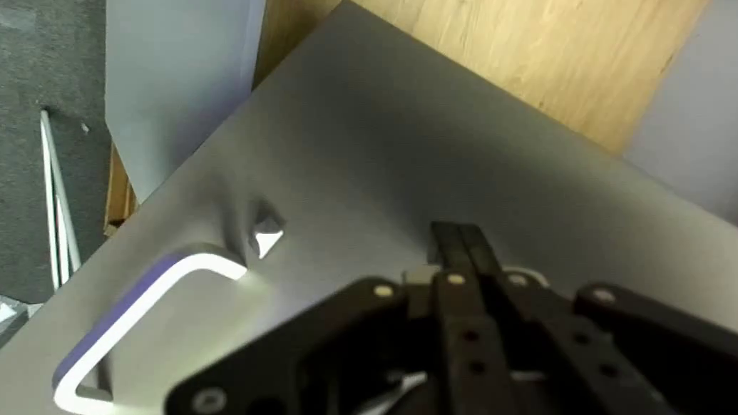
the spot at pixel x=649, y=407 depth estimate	0.080 meters.
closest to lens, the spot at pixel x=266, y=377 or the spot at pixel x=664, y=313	The spot at pixel x=266, y=377.
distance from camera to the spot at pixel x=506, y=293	0.121 meters.
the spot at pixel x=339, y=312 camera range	0.111 meters.
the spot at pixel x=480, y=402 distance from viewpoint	0.080 meters.
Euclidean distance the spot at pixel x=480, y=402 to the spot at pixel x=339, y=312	0.040 meters.
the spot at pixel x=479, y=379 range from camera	0.085 meters.
